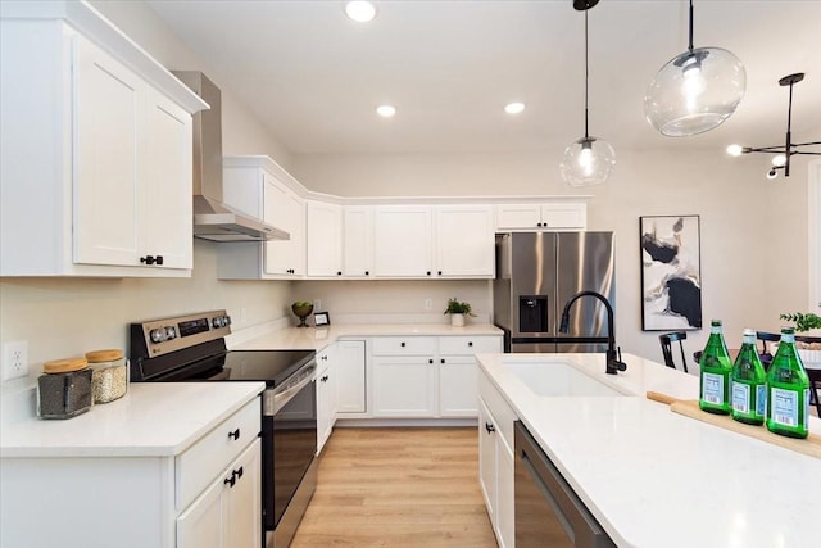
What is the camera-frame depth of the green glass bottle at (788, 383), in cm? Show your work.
Opposite edges: (790, 327), (788, 437)
Physical size parallel to the image plane ≈ 29.0 cm
Apparent size = √((790 − 788)² + (437 − 327)²) = 110 px
Focal length ≈ 380 px
Distance from the camera = focal length × physical size / apparent size = 380 × 29.0 / 110 = 100.2 cm
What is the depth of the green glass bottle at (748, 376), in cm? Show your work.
Opposite edges: (748, 328), (748, 424)
Physical size parallel to the image plane ≈ 28.0 cm
Apparent size = 424 − 328 = 96 px
Distance from the camera = focal length × physical size / apparent size = 380 × 28.0 / 96 = 110.8 cm
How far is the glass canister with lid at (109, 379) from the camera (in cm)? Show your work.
Opposite edges: (103, 349), (113, 401)
Physical size parallel to the image plane ≈ 20.4 cm
Apparent size = √((113 − 103)² + (401 − 349)²) = 53 px
Distance from the camera = focal length × physical size / apparent size = 380 × 20.4 / 53 = 146.3 cm
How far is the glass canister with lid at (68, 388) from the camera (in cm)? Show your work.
Opposite edges: (64, 358), (64, 419)
Physical size parallel to the image plane ≈ 20.6 cm
Apparent size = 419 − 358 = 61 px
Distance from the camera = focal length × physical size / apparent size = 380 × 20.6 / 61 = 128.3 cm
